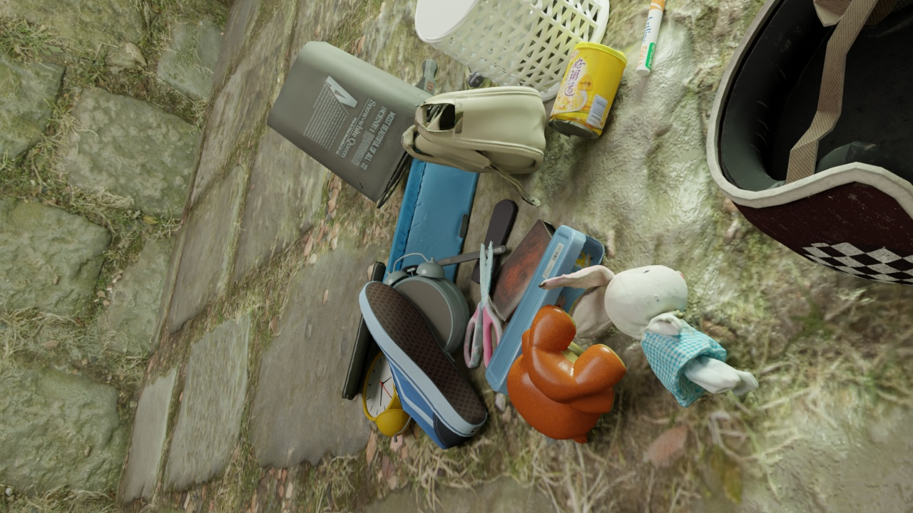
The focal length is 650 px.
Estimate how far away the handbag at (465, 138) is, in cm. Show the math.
Opposite edges: (401, 143), (546, 143)
Actual size parallel to the image plane ≈ 17.8 cm
Size in pixels = 546 - 401 = 145 px
Depth = focal length × actual size / size in pixels = 650 × 17.8 / 145 = 79.8 cm
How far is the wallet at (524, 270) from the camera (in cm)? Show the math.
Opposite edges: (543, 220), (498, 312)
Actual size parallel to the image plane ≈ 13.1 cm
Size in pixels = √((543 - 498)² + (312 - 220)²) = 102 px
Depth = focal length × actual size / size in pixels = 650 × 13.1 / 102 = 83.5 cm
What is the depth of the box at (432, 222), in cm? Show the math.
Opposite edges: (414, 159), (390, 270)
Actual size parallel to the image plane ≈ 17.6 cm
Size in pixels = √((414 - 390)² + (270 - 159)²) = 114 px
Depth = focal length × actual size / size in pixels = 650 × 17.6 / 114 = 100.4 cm
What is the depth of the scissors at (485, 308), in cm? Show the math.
Opposite edges: (491, 241), (469, 368)
Actual size parallel to the image plane ≈ 17.1 cm
Size in pixels = √((491 - 469)² + (368 - 241)²) = 129 px
Depth = focal length × actual size / size in pixels = 650 × 17.1 / 129 = 86.2 cm
